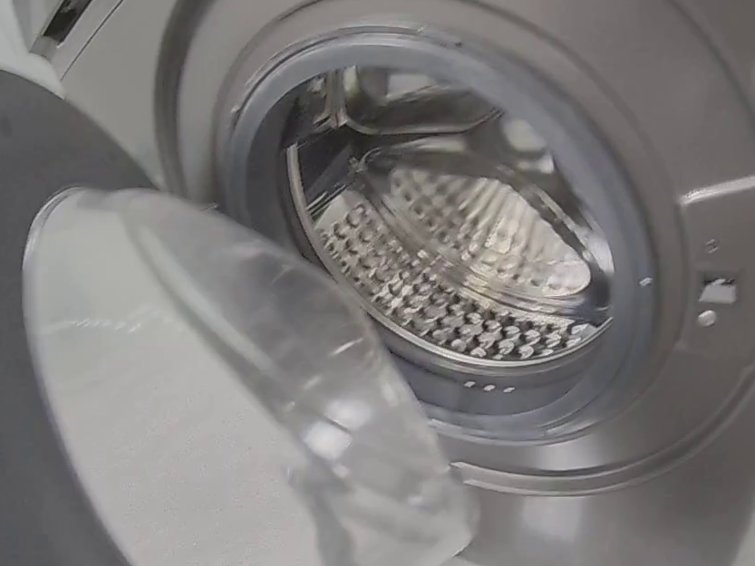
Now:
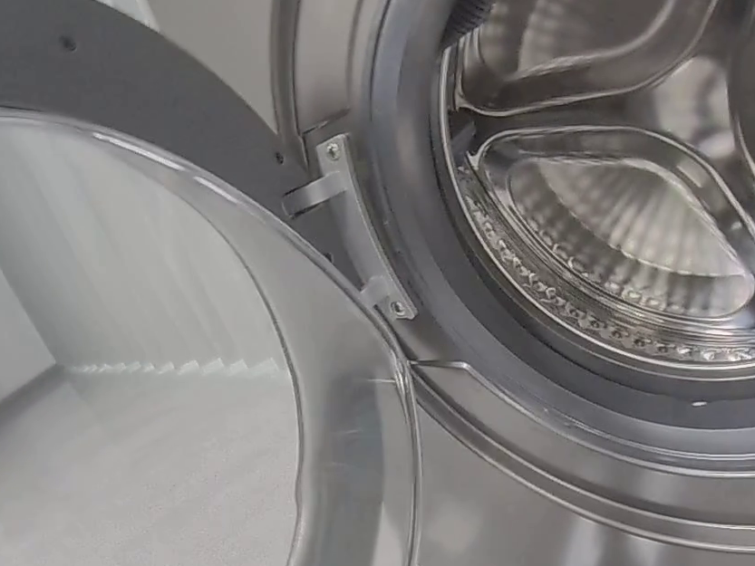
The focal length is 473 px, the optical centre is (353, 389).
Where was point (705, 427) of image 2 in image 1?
[472, 411]
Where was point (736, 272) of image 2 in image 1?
[575, 262]
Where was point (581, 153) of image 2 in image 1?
[440, 170]
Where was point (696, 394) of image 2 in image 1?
[475, 382]
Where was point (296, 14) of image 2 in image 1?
[178, 125]
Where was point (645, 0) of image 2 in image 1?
hidden
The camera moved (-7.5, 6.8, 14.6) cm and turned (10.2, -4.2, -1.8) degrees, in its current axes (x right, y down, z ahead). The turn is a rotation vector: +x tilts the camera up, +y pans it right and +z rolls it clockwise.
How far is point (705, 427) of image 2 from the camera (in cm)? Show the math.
In image 1: (472, 411)
Lens distortion: too large to triangulate
Estimated depth ≈ 23.0 cm
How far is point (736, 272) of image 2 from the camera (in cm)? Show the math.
In image 1: (575, 262)
Lens distortion: too large to triangulate
Estimated depth ≈ 39.1 cm
